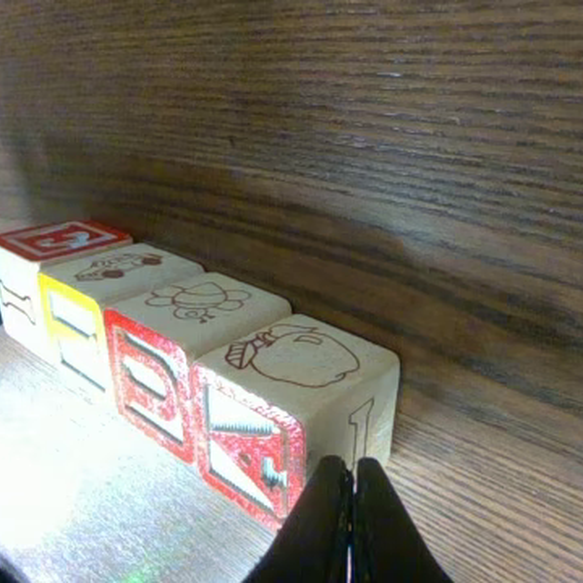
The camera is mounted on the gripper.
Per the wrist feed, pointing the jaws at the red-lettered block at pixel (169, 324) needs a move up.
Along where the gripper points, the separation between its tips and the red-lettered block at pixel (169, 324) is 1 in.
